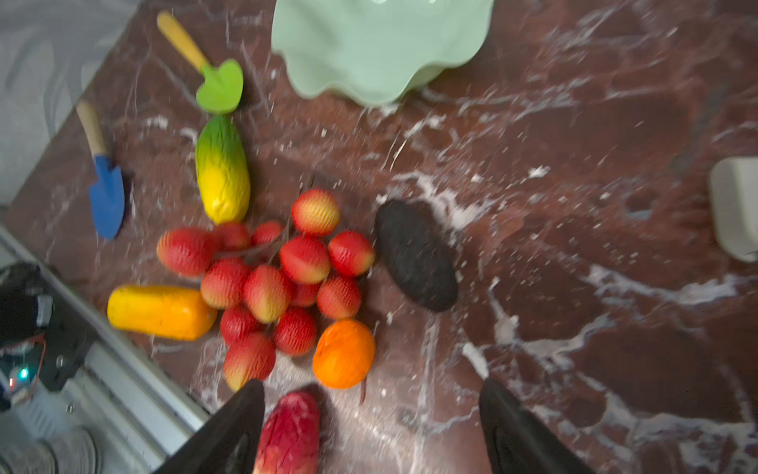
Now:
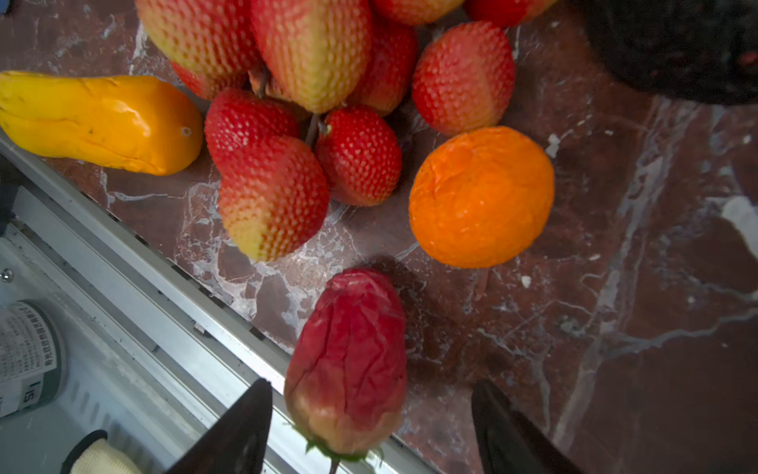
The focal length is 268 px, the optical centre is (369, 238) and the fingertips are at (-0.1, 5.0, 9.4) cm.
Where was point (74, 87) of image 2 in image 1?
[157, 301]
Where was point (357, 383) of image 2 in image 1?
[283, 458]
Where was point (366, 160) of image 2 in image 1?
[293, 336]
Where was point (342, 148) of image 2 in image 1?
[282, 332]
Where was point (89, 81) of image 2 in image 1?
[166, 298]
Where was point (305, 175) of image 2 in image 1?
[262, 352]
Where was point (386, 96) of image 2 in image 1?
[307, 301]
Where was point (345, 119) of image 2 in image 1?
[284, 317]
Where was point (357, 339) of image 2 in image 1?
[286, 433]
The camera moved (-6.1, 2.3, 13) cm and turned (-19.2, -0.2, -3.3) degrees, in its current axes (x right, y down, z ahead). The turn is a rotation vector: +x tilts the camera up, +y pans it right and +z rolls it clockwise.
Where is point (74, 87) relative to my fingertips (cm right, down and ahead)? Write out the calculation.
Match in image 1: (157, 301)
Lens distortion: small, but non-square pixels can throw off triangulation
Depth: about 12.3 cm
Right of the camera: about -13.6 cm
Down from the camera: about -6.5 cm
Offset = (right, down, depth) - fingertips = (-13.6, -6.5, 12.3) - (-0.1, 5.0, 9.4) = (-13.5, -11.5, 2.9) cm
If I closed now, would that point be between the fingertips? no
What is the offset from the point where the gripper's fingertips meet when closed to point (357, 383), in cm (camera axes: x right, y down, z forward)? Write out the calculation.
Match in image 1: (283, 458)
Lens distortion: small
Corrected for the turn = (283, 458) rotated by (19.2, 0.2, 3.3) degrees = (291, 332)
Disparity in x = 291 - 357 = -66 px
Pixels from centre = 291 - 369 = -78 px
Depth = (focal length * move right - pixels from centre * move ahead) / disparity = (268 * (-6.1) - (-78) * 13) / (-66) = (-1634.8 - (-1014)) / (-66) = -620.8 / (-66) = 9.4 cm
Right of the camera: about -0.4 cm
Down from the camera: about 4.8 cm
Offset = (right, down, depth) - fingertips = (-0.4, 4.8, 9.4) - (-0.1, 5.0, 9.4) = (-0.3, -0.2, 0.0) cm
If I closed now, would that point be between the fingertips? yes
